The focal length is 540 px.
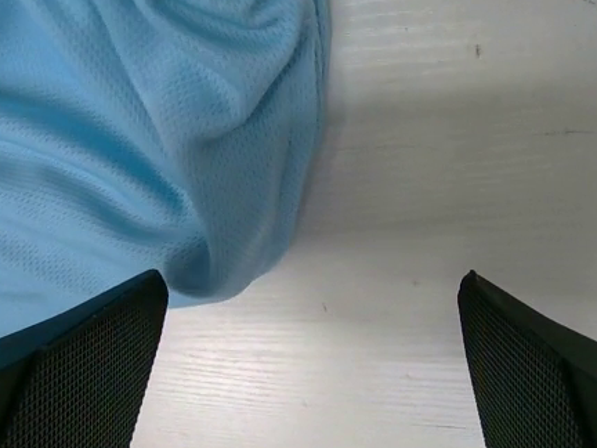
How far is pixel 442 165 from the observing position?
5.97 inches

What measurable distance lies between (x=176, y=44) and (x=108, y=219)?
65 millimetres

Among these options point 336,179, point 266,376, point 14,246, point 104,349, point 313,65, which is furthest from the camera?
point 266,376

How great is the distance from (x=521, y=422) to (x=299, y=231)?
0.326ft

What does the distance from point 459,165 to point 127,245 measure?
103 millimetres

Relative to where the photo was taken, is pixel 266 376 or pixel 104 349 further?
pixel 266 376

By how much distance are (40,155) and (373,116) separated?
10.4 cm

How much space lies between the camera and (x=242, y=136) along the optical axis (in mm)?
144

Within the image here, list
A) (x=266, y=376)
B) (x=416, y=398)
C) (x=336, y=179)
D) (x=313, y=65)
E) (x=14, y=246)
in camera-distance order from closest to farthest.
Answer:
(x=313, y=65) < (x=336, y=179) < (x=14, y=246) < (x=416, y=398) < (x=266, y=376)

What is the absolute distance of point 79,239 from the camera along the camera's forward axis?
177mm

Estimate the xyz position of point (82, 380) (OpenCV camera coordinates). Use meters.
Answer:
(-0.040, 0.029, 0.104)

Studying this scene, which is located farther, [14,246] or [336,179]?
[14,246]

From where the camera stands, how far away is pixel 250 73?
5.16 inches

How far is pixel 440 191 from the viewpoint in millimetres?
157

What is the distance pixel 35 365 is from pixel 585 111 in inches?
5.18

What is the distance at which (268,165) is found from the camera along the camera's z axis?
15.0cm

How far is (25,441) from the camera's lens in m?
0.086

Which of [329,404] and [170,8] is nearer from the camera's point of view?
[170,8]

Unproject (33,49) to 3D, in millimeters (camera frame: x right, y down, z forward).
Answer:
(-76, -50, 159)

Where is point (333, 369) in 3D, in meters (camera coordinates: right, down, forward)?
(0.015, 0.060, 0.222)

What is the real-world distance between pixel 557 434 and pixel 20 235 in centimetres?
17.5

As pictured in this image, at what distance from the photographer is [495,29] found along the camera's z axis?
12.6cm

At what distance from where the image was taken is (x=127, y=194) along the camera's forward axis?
16.6 cm
